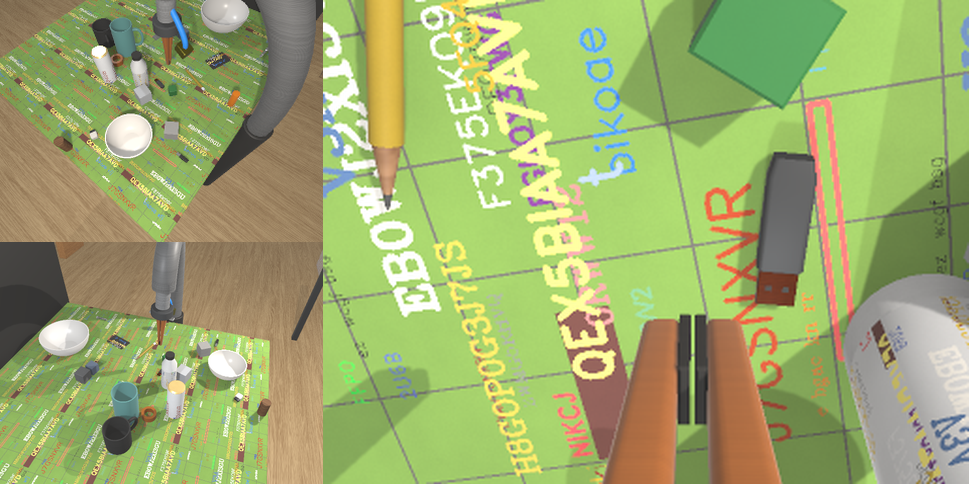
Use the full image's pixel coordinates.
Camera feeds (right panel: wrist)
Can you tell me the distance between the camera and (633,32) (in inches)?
7.60

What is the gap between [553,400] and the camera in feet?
0.81

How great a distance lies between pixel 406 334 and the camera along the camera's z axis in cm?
24.0

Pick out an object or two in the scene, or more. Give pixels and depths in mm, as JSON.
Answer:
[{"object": "plug", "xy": [783, 227], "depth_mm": 202}, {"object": "cube", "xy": [765, 28], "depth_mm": 163}]

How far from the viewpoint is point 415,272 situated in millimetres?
230

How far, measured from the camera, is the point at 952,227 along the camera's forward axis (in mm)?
205

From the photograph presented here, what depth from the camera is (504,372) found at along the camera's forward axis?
0.24 metres

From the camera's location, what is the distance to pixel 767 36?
0.16 m
